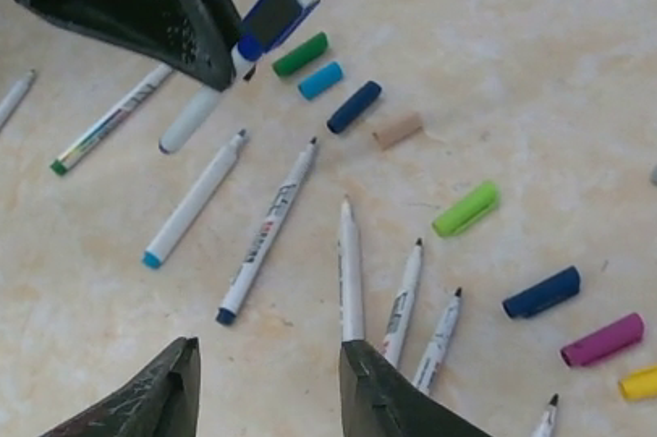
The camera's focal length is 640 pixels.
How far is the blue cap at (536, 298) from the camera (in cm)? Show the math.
Physical span ≈ 4.2 cm
Edge pixels: (507, 313), (580, 277)
Span in the image = sqrt((580 - 507)^2 + (313 - 277)^2) = 81 px
Depth = focal length * physical span / span in the image = 640 * 4.2 / 81 = 33.2 cm
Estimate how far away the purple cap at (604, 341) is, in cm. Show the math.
Physical span ≈ 4.2 cm
Edge pixels: (566, 361), (643, 323)
Span in the image = sqrt((643 - 566)^2 + (361 - 323)^2) = 86 px
Depth = focal length * physical span / span in the image = 640 * 4.2 / 86 = 31.3 cm
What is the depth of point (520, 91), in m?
0.40
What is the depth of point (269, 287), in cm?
37.5
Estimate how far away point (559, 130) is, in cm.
38.1
